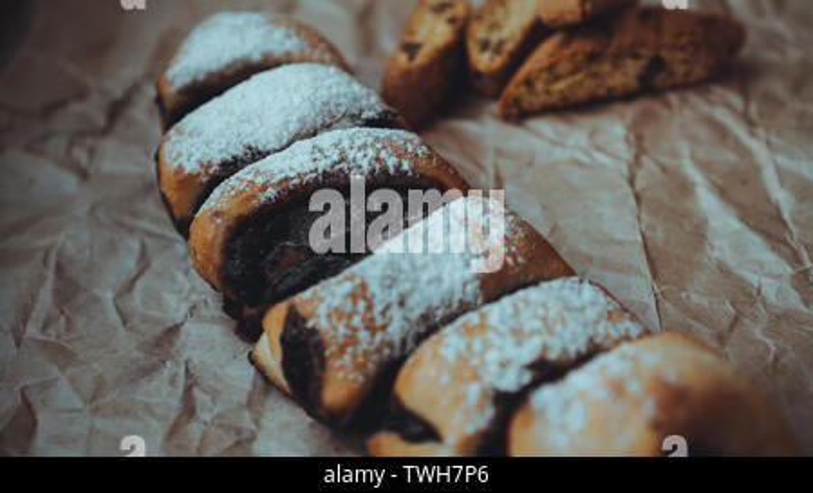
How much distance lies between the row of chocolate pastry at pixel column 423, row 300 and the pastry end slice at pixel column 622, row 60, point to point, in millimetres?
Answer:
The distance from the row of chocolate pastry at pixel column 423, row 300 to the pastry end slice at pixel column 622, row 60 is 155 millimetres.
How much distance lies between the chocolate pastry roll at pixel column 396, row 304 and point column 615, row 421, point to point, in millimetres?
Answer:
The distance from the chocolate pastry roll at pixel column 396, row 304 to point column 615, row 421 is 55 millimetres.
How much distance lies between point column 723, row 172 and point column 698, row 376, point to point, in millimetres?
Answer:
The distance from point column 723, row 172 to point column 698, row 376 is 132 millimetres.
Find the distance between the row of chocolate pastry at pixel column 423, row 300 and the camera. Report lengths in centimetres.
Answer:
The depth of the row of chocolate pastry at pixel column 423, row 300 is 21.3 centimetres.
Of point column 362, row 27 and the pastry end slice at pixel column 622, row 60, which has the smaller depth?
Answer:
Looking at point column 362, row 27 and the pastry end slice at pixel column 622, row 60, what sits nearer the lens is the pastry end slice at pixel column 622, row 60.
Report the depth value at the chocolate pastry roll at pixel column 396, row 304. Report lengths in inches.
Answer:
From the lens, the chocolate pastry roll at pixel column 396, row 304 is about 8.3 inches away.
